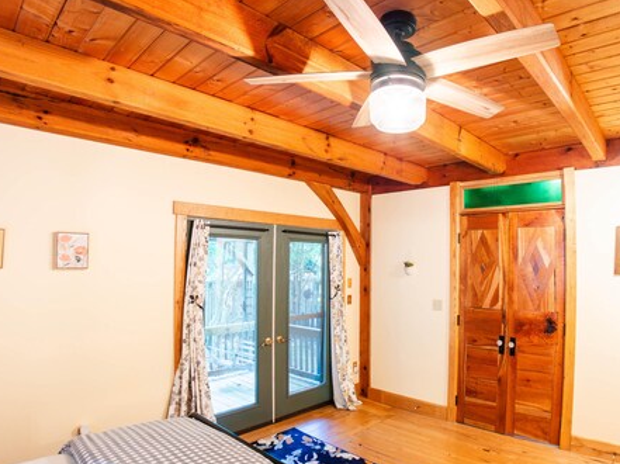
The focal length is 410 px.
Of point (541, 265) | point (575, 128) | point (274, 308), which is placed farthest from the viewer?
point (274, 308)

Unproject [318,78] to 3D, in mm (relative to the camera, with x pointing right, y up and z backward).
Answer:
(46, 615, -1676)

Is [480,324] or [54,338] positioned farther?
[480,324]

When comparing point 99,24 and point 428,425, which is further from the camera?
point 428,425

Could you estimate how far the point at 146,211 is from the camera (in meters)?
3.48

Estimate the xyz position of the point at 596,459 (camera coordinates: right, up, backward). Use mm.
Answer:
(2445, -1938, -3065)

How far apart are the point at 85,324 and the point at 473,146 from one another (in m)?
3.31

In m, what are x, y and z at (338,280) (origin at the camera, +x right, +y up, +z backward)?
(0.35, -0.57, -4.65)

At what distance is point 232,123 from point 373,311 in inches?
113

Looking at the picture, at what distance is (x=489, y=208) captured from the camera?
3.93 meters

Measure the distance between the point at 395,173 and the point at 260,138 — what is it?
164cm

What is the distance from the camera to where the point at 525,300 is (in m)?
3.61

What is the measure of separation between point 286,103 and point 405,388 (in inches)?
131

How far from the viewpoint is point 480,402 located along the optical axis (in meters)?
3.82

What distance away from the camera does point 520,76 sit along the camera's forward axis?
221 centimetres

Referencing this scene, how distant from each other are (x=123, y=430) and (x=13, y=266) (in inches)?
54.1

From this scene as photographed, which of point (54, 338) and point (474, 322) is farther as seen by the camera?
point (474, 322)

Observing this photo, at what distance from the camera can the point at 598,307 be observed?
3.20m

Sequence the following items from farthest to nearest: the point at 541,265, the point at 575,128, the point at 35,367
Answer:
the point at 541,265 → the point at 35,367 → the point at 575,128

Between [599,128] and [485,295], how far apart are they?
1.80m

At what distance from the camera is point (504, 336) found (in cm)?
372

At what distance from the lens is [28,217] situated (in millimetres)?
2986

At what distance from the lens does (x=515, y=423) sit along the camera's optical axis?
11.8 ft
